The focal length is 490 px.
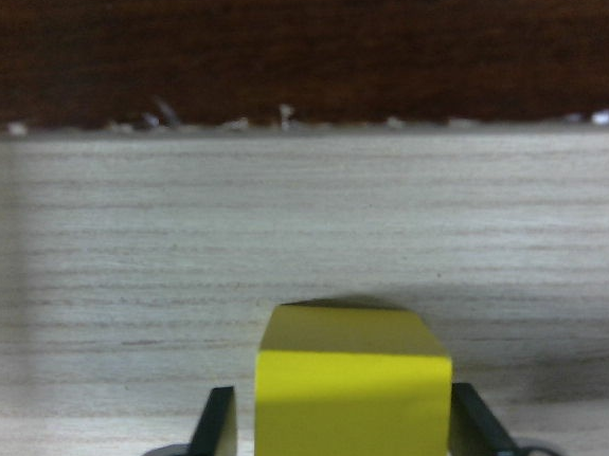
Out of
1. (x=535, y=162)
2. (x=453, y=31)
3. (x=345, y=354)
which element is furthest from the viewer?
(x=535, y=162)

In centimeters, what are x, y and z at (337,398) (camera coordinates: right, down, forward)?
(0.8, 4.2, 12.1)

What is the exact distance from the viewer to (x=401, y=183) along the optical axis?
170mm

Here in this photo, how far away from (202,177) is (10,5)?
0.303ft

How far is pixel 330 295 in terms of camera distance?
0.17m

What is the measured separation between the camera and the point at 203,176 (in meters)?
0.17

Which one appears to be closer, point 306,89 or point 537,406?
point 306,89

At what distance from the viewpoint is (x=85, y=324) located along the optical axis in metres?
0.18

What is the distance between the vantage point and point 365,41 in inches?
3.23

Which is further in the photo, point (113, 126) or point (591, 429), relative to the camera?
point (591, 429)

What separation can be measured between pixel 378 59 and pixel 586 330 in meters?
0.14

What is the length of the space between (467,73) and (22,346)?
17.6cm

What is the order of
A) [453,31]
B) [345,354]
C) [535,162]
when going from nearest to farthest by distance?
1. [453,31]
2. [345,354]
3. [535,162]

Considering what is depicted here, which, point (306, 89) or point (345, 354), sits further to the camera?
point (345, 354)

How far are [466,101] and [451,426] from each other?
0.345 feet

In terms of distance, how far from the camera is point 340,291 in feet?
0.57

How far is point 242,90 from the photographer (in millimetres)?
83

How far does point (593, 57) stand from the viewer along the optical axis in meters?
0.08

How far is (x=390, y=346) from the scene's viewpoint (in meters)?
0.13

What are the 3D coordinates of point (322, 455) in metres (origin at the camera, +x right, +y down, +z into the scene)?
(0.004, 0.057, 0.122)

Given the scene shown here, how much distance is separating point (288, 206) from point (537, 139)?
0.290 feet

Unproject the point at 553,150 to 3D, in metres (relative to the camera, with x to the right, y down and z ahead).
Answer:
(0.085, -0.026, 0.168)
